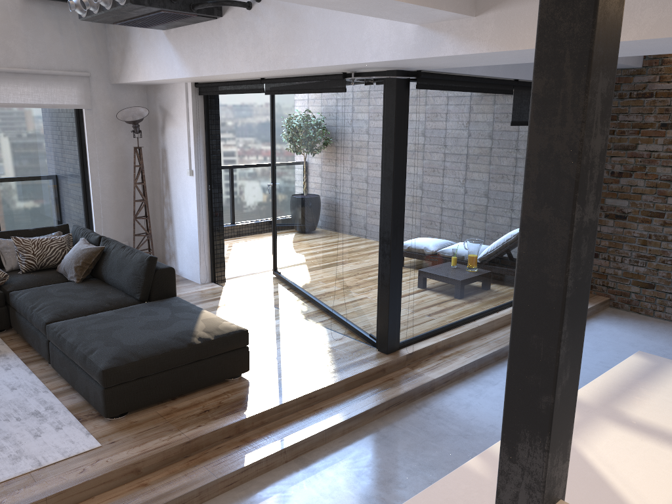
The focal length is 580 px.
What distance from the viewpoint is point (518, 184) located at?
208 inches

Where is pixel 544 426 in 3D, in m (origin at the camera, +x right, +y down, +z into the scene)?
(0.39, 0.31, 1.08)

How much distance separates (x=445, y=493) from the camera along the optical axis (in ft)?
5.41

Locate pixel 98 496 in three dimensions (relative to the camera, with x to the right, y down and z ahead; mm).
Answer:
(-1176, 1167, 2884)

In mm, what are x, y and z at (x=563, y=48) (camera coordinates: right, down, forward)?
(368, -345, 943)

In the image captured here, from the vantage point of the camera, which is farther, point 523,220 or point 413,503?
point 413,503

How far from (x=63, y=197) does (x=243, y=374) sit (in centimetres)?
336

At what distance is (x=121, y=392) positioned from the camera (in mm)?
3375

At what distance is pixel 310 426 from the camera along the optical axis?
355 centimetres

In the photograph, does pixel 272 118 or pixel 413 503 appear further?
pixel 272 118

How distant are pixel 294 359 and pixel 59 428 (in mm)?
1621

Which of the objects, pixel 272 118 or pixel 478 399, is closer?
pixel 478 399

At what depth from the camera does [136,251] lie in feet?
15.2

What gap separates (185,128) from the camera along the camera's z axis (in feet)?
19.3

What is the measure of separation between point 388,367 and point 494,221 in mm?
1738

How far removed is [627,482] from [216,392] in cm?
263

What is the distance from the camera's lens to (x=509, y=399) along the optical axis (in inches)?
44.2

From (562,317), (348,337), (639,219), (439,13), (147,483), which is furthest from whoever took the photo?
(639,219)

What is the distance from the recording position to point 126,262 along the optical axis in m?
4.62

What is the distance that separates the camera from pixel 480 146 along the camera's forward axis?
478 cm

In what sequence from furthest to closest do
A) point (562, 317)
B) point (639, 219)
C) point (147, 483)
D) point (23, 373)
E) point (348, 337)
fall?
point (639, 219) → point (348, 337) → point (23, 373) → point (147, 483) → point (562, 317)

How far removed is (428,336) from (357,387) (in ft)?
3.09

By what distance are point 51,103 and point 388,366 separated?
4.24 meters
